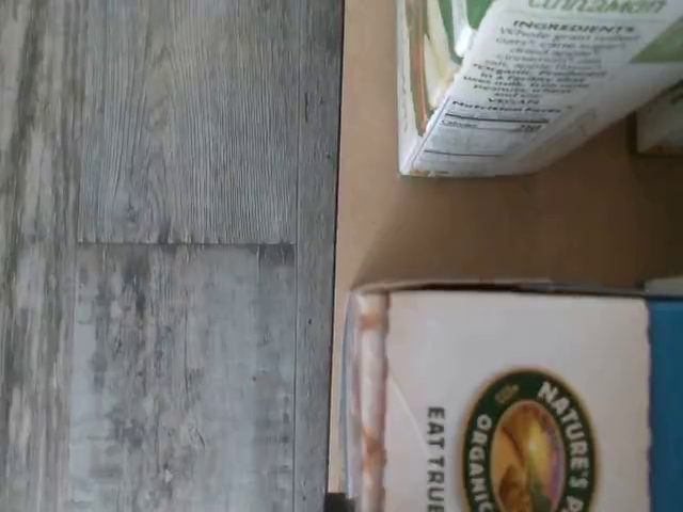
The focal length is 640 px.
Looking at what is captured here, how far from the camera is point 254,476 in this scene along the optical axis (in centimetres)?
38.0

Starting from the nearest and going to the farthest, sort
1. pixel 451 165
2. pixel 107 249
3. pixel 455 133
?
pixel 455 133 → pixel 451 165 → pixel 107 249

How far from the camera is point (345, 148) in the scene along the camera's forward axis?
311 millimetres

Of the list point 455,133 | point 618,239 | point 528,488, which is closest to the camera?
point 528,488

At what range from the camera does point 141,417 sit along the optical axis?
1.257 ft

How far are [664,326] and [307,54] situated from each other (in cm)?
33.4

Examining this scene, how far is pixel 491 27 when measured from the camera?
13.5cm

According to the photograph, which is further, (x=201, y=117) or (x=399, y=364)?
(x=201, y=117)

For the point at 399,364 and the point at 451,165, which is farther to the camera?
the point at 451,165

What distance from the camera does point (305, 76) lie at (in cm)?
39.5

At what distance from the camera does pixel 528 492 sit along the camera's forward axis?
98 millimetres

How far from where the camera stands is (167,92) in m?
0.40

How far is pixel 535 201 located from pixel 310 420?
18.2 centimetres

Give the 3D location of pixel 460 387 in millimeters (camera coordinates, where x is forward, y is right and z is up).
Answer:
(99, 17, -18)

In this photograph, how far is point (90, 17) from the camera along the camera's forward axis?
400 millimetres

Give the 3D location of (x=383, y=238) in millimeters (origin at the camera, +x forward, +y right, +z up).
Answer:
(307, 16, 14)

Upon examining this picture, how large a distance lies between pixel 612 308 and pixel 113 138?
1.170 ft

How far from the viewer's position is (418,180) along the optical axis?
0.31m

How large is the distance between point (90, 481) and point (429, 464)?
343 mm

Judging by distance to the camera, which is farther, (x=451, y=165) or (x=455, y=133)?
(x=451, y=165)

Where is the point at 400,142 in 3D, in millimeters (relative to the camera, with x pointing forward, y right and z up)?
(289, 23, 56)

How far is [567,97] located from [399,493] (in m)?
0.13

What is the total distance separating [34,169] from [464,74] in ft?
1.05
